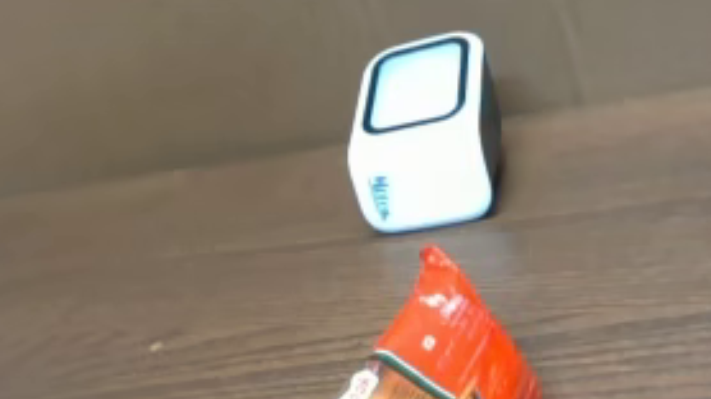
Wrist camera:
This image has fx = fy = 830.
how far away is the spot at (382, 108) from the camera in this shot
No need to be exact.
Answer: 56 centimetres
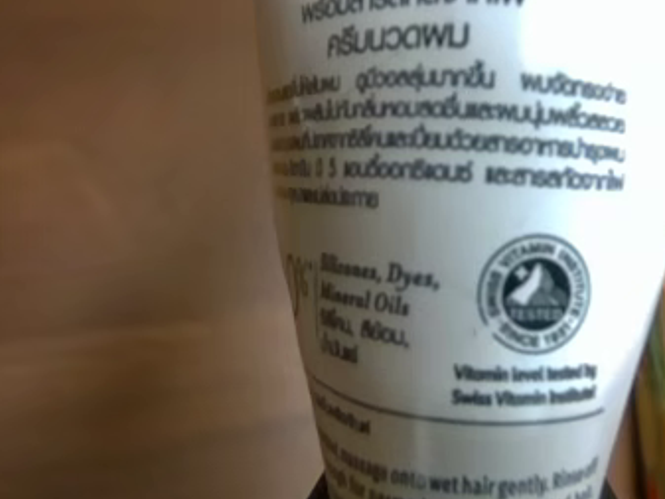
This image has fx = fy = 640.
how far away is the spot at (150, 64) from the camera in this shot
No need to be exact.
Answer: 45 centimetres
